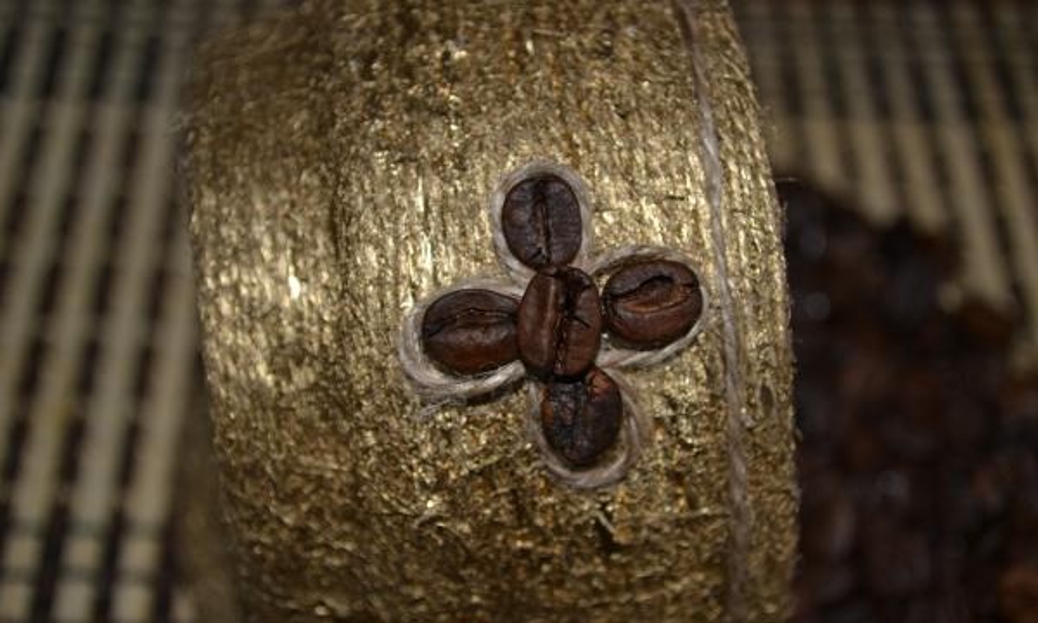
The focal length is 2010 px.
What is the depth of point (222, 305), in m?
0.22
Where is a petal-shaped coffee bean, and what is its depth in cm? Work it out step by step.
Location: (559, 322)
Edges: (554, 374), (564, 267)
Span in pixels = √((564 − 554)² + (374 − 267)²) = 107 px
Physical span ≈ 1.1 cm
Depth = focal length × physical span ÷ span in pixels = 2010 × 1.1 ÷ 107 = 20.7 cm
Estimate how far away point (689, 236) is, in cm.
20.9
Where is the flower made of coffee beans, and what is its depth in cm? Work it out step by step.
Location: (559, 327)
Edges: (514, 172), (604, 483)
Span in pixels = √((604 − 514)² + (483 − 172)²) = 324 px
Physical span ≈ 3.3 cm
Depth = focal length × physical span ÷ span in pixels = 2010 × 3.3 ÷ 324 = 20.5 cm
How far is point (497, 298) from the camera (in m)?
0.21
